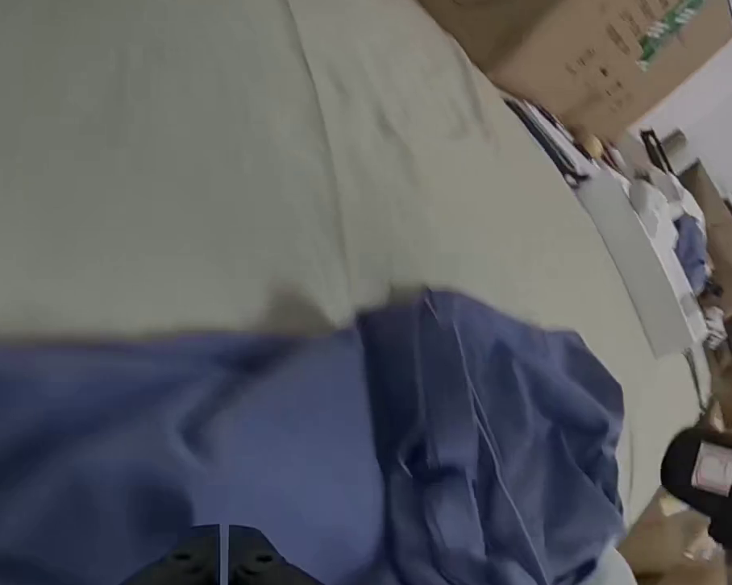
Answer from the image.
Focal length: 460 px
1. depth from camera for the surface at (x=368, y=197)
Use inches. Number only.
11.6
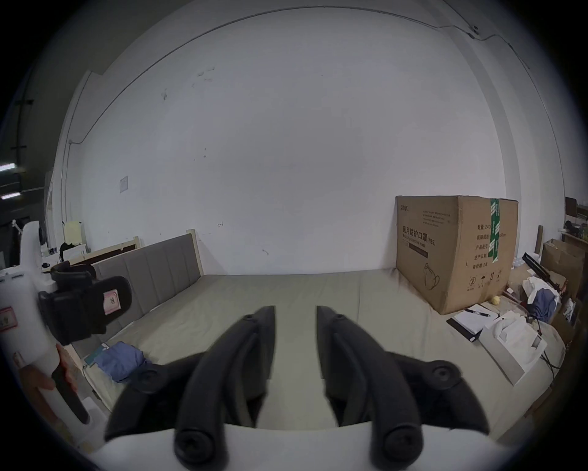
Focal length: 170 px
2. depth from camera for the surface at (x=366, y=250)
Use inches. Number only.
43.8
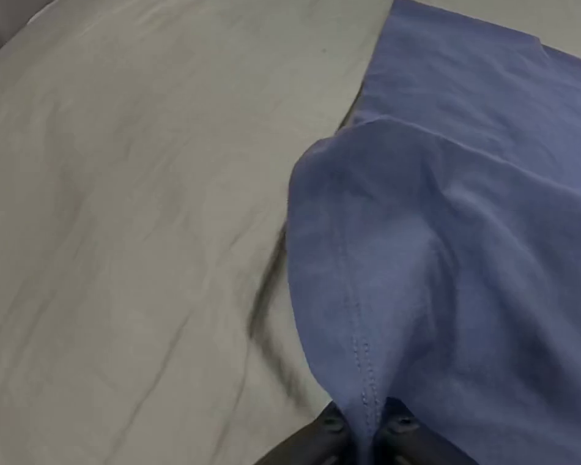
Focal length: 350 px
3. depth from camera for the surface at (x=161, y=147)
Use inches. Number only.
7.3
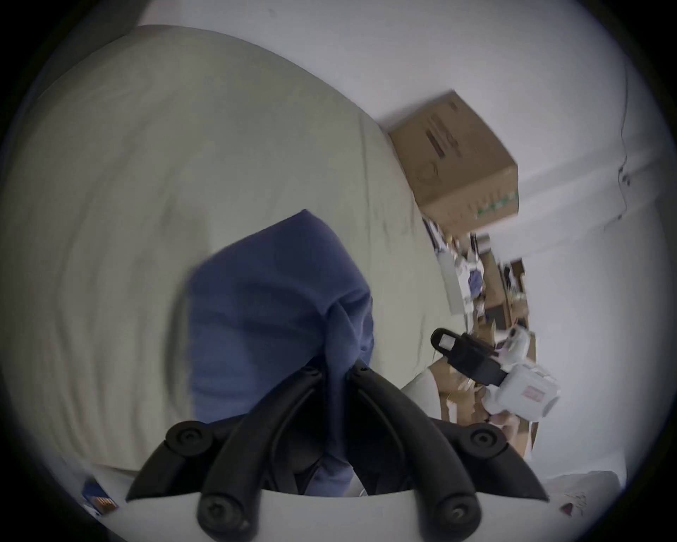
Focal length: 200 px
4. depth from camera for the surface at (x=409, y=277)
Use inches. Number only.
21.3
